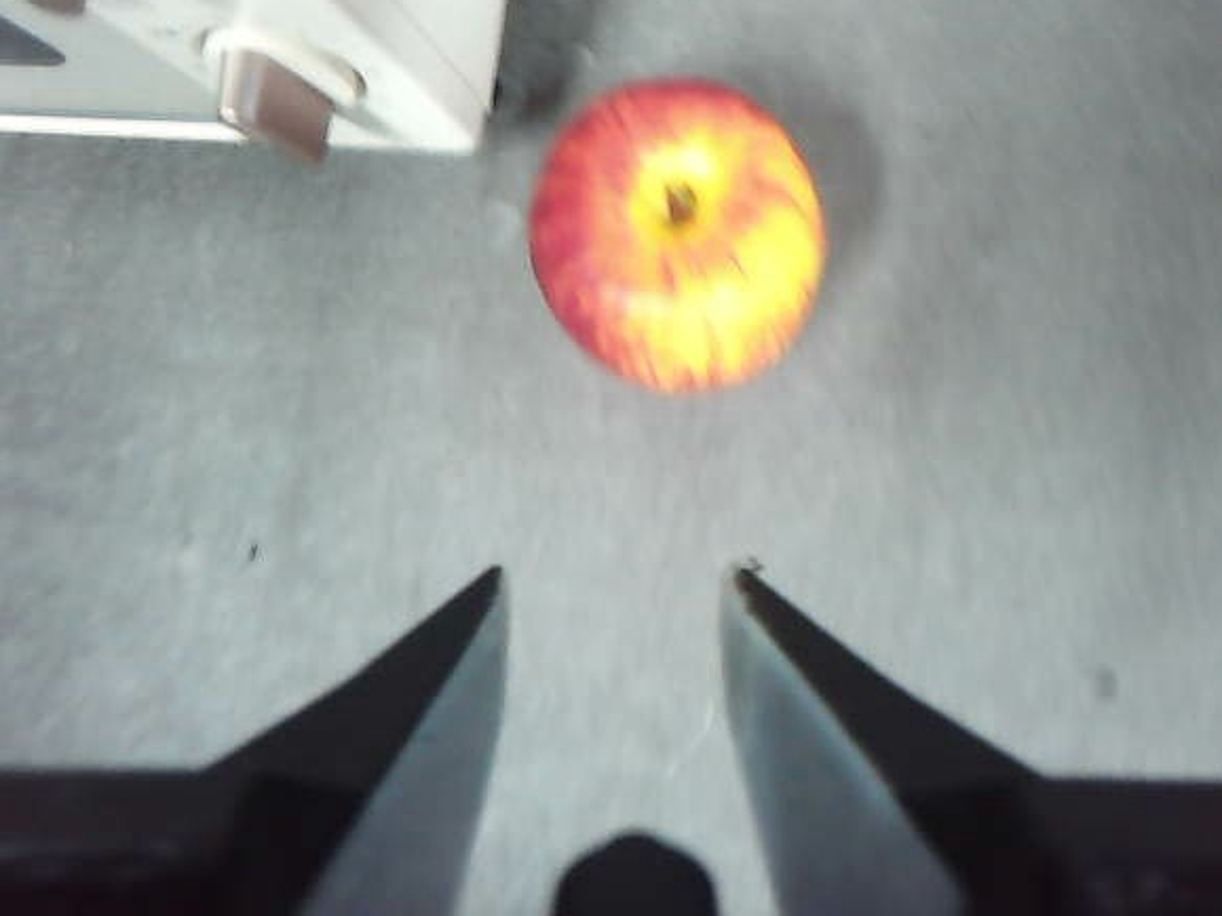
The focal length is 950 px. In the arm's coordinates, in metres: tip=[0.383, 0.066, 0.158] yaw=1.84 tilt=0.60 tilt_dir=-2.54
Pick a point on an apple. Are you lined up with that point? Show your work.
Apple: at (678, 239)
Spot straight below the gripper: (724, 592)
Error right in the picture ≈ -0.003 m
Error up in the picture ≈ 0.082 m
Picture right, in the arm's axes = (cos(yaw), sin(yaw)) = (cos(1.84), sin(1.84)) = (-0.266, 0.964)
Picture up, in the arm's axes = (-sin(yaw), cos(yaw)) = (-0.964, -0.266)
Move = error right · picture right + error up · picture up = -0.003 · (-0.266, 0.964) + 0.082 · (-0.964, -0.266) = (-0.078, -0.025) m
Goal = tip + move = (0.383, 0.066) + (-0.078, -0.025) = (0.305, 0.041) m
Length of the move = √((-0.078)² + (-0.025)²) = 0.082 m
Lined up (within 0.02 m)? 0.082 ≥ 0.02, so no
